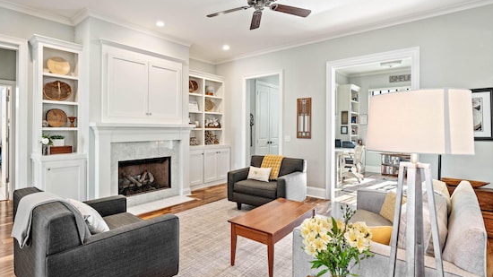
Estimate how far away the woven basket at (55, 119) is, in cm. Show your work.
Opposite edges: (45, 117), (67, 117)
True span ≈ 33.4 cm
Span in pixels = 67 - 45 = 22 px
Focal length ≈ 270 px
Distance = focal length × true span / span in pixels = 270 × 33.4 / 22 = 409.9 cm
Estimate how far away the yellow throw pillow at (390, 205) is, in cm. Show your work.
Opposite edges: (402, 195), (387, 219)
True span ≈ 27.1 cm
Span in pixels = √((402 - 387)² + (219 - 195)²) = 28 px
Distance = focal length × true span / span in pixels = 270 × 27.1 / 28 = 261.3 cm
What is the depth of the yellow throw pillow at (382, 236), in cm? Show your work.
Opposite edges: (369, 228), (392, 228)
True span ≈ 14.0 cm
Span in pixels = 392 - 369 = 23 px
Distance = focal length × true span / span in pixels = 270 × 14.0 / 23 = 164.3 cm
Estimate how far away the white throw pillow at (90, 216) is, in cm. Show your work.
Opposite edges: (66, 199), (109, 230)
True span ≈ 38.3 cm
Span in pixels = √((109 - 66)² + (230 - 199)²) = 53 px
Distance = focal length × true span / span in pixels = 270 × 38.3 / 53 = 195.1 cm
